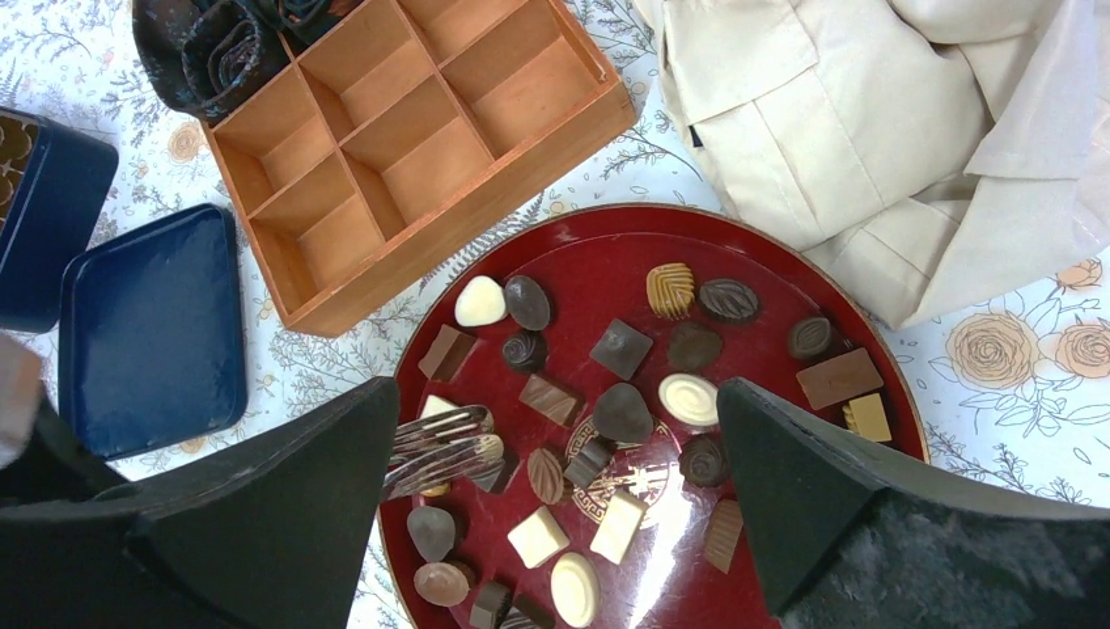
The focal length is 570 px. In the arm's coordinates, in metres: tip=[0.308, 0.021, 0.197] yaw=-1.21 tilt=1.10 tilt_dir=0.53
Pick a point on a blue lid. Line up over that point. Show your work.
Blue lid: pixel (152, 370)
Going straight down, the gripper lands at: (658, 413)
Gap right in the picture ≈ -0.407 m
Gap up in the picture ≈ 0.038 m
Picture right, in the arm's axes = (cos(yaw), sin(yaw)) = (cos(-1.21), sin(-1.21)) = (0.353, -0.936)
Picture up, in the arm's axes = (-sin(yaw), cos(yaw)) = (0.936, 0.353)
Move = gap right × picture right + gap up × picture up = -0.407 × (0.353, -0.936) + 0.038 × (0.936, 0.353) = (-0.108, 0.394) m
Goal = tip + move = (0.308, 0.021) + (-0.108, 0.394) = (0.200, 0.415) m
Length of the move = √((-0.108)² + 0.394²) = 0.409 m
Already lined up (within 0.02 m)? 0.409 ≥ 0.02, so no
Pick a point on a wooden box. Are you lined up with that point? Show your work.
Wooden box: pixel (452, 98)
Going straight down, the gripper lands at: (658, 413)
Gap right in the picture ≈ -0.117 m
Gap up in the picture ≈ 0.196 m
Picture right, in the arm's axes = (cos(yaw), sin(yaw)) = (cos(-1.21), sin(-1.21)) = (0.353, -0.936)
Picture up, in the arm's axes = (-sin(yaw), cos(yaw)) = (0.936, 0.353)
Move = gap right × picture right + gap up × picture up = -0.117 × (0.353, -0.936) + 0.196 × (0.936, 0.353) = (0.142, 0.179) m
Goal = tip + move = (0.308, 0.021) + (0.142, 0.179) = (0.450, 0.200) m
Length of the move = √(0.142² + 0.179²) = 0.228 m
Lined up (within 0.02 m)? 0.228 ≥ 0.02, so no
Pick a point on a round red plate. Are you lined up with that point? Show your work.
Round red plate: pixel (590, 252)
Going straight down, the gripper lands at: (658, 413)
Gap right in the picture ≈ -0.038 m
Gap up in the picture ≈ 0.098 m
Picture right, in the arm's axes = (cos(yaw), sin(yaw)) = (cos(-1.21), sin(-1.21)) = (0.353, -0.936)
Picture up, in the arm's axes = (-sin(yaw), cos(yaw)) = (0.936, 0.353)
Move = gap right × picture right + gap up × picture up = -0.038 × (0.353, -0.936) + 0.098 × (0.936, 0.353) = (0.078, 0.070) m
Goal = tip + move = (0.308, 0.021) + (0.078, 0.070) = (0.386, 0.091) m
Length of the move = √(0.078² + 0.070²) = 0.105 m
Lined up (within 0.02 m)? 0.105 ≥ 0.02, so no
